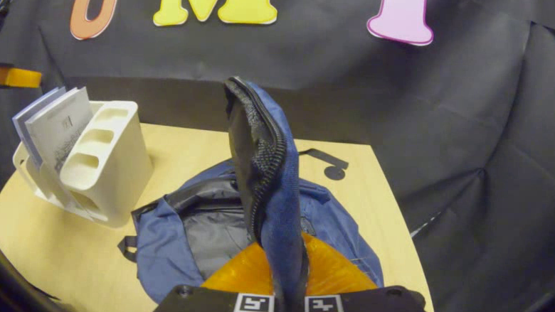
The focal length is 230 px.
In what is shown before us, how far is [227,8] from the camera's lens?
1.574ft

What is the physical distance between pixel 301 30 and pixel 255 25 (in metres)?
0.12

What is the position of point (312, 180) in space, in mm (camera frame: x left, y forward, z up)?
(-84, 565, -68)

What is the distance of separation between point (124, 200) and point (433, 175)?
0.93 metres

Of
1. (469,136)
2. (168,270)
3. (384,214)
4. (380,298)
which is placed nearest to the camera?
(380,298)

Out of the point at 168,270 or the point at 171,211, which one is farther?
the point at 171,211

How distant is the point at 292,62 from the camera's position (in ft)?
1.82

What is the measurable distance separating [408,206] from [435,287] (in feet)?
1.46

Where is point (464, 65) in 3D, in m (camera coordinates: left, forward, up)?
(-0.536, 0.465, 0.292)

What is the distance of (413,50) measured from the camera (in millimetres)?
479

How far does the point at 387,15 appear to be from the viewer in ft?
1.41

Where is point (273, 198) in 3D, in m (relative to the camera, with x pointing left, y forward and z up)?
(0.002, 0.092, -0.019)

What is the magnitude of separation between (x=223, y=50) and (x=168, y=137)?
335 millimetres

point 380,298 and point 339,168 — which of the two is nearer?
point 380,298

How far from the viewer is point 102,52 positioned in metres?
0.52

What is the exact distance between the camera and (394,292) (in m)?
0.07

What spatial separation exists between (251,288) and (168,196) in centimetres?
38.4

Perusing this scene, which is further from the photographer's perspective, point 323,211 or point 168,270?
point 323,211

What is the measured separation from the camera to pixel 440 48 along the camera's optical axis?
45.6 cm

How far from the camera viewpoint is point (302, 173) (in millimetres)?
587

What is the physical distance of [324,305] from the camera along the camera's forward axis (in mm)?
64

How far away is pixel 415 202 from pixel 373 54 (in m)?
0.65

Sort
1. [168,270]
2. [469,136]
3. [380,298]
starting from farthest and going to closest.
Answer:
1. [469,136]
2. [168,270]
3. [380,298]
